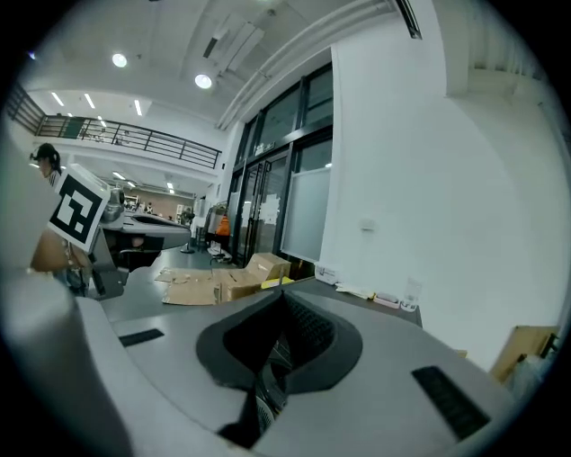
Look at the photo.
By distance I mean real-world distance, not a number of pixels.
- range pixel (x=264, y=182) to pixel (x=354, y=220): 6.6 ft
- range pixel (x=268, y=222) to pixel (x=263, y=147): 5.5 ft
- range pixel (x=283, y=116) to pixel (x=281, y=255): 9.8 ft
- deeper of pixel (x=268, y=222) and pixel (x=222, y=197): pixel (x=222, y=197)
